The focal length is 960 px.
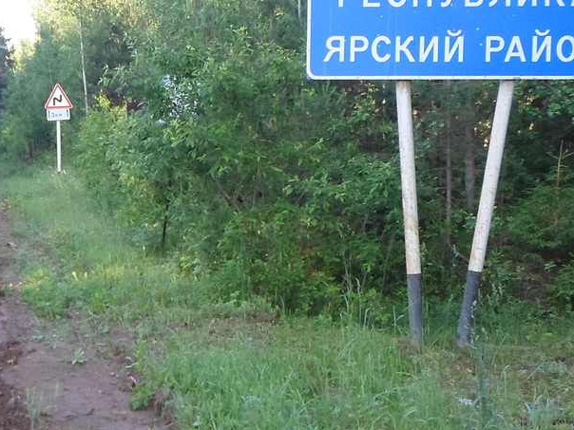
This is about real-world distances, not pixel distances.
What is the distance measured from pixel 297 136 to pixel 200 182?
1.14 meters

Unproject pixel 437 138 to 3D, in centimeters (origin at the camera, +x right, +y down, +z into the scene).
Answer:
(162, -84, 1124)

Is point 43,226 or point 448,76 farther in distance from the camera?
point 43,226

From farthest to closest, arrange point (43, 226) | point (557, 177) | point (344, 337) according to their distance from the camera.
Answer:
point (43, 226), point (557, 177), point (344, 337)

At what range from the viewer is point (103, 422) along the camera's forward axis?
5969mm

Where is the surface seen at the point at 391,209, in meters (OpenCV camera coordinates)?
(1.07, -0.05, 10.63)

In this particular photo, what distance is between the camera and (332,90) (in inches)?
450

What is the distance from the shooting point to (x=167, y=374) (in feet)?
21.5

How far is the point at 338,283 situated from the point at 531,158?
3045mm

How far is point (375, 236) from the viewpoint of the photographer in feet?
35.9

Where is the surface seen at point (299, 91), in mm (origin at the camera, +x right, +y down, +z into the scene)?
(110, -1320, 10601)

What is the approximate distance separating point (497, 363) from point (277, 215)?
285 cm

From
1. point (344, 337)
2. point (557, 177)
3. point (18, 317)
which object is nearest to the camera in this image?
point (344, 337)

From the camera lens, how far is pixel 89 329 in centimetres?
850

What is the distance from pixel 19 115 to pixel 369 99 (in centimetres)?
3192

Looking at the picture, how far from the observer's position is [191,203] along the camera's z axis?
10726 mm

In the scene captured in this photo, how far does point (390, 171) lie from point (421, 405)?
4.98m

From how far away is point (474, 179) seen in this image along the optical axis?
11499 millimetres

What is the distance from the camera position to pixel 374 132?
39.6 feet

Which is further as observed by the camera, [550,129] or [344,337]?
[550,129]

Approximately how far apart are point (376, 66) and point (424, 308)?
338 cm

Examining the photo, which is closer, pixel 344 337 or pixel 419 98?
pixel 344 337

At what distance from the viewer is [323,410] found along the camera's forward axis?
552 cm
